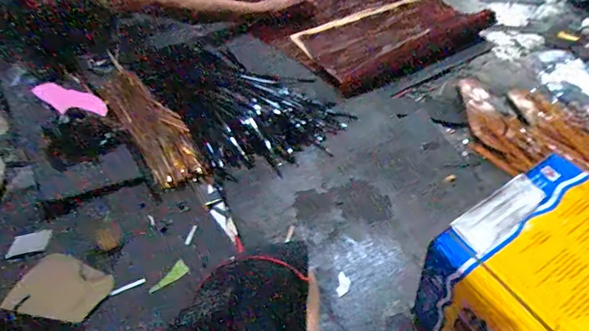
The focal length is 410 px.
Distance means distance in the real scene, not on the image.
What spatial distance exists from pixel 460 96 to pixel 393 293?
580mm

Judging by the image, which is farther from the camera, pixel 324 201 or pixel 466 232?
pixel 324 201

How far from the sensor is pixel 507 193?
0.523 m

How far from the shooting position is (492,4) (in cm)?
132.5

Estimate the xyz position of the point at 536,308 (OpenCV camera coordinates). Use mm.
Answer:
(258, 153, 436)

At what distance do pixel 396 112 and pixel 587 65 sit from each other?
1.757ft

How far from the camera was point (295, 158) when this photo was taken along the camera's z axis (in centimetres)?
94.2

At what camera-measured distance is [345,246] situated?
2.535 ft

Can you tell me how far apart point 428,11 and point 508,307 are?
1.075m

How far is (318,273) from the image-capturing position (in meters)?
0.740

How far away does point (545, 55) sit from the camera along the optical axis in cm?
113.8

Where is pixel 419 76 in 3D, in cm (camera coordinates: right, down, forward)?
(33.9, -24.4, 111.3)

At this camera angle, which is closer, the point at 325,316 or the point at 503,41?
the point at 325,316

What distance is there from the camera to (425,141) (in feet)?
3.122

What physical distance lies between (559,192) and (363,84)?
64.4 centimetres

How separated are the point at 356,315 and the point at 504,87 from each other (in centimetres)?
74.9

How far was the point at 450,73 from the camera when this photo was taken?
1.113 m

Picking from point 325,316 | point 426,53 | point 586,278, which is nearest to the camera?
point 586,278

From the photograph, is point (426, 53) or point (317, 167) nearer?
point (317, 167)

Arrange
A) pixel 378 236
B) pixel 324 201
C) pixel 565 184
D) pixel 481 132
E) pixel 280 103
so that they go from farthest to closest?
pixel 280 103, pixel 481 132, pixel 324 201, pixel 378 236, pixel 565 184

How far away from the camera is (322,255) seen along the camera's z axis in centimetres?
76.8

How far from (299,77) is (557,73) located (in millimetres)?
685

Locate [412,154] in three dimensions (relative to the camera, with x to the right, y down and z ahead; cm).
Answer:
(26.3, -2.5, 91.2)
